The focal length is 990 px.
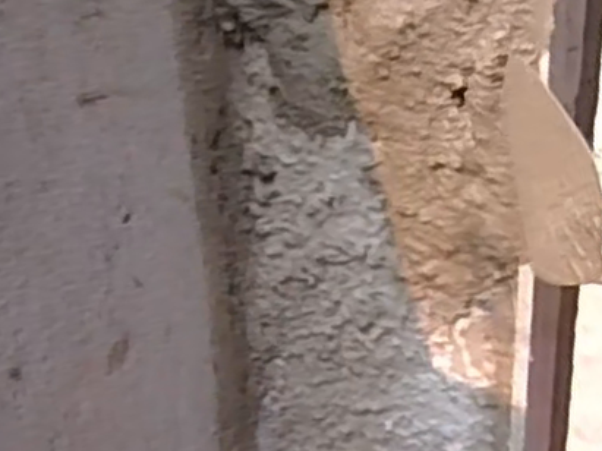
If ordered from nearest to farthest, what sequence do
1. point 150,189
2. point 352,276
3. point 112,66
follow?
1. point 112,66
2. point 150,189
3. point 352,276

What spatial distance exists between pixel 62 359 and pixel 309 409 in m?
0.276

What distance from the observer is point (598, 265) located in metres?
0.476

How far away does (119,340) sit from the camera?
0.561 meters

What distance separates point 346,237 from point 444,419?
0.154 metres

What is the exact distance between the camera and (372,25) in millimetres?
566

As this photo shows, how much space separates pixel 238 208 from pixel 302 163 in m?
0.062

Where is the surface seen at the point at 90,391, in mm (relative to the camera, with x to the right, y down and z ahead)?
(-114, 90, 536)

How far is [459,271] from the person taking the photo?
2.059ft

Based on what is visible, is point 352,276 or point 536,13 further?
point 352,276

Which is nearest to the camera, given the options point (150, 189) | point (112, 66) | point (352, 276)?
point (112, 66)

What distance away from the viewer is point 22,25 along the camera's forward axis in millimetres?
449

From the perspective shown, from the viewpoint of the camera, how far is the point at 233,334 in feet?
2.297

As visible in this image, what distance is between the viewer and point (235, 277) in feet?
2.271

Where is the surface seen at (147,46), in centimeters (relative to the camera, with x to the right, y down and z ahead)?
(-8.6, -10.0, 55.0)

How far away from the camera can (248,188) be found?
0.672 meters

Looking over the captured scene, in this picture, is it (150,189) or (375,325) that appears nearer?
(150,189)

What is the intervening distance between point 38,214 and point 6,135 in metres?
0.049

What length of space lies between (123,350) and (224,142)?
6.10 inches

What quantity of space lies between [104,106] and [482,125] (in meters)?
0.215

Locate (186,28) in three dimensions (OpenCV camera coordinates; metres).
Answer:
(-0.068, -0.117, 0.587)

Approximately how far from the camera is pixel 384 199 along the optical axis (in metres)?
0.629
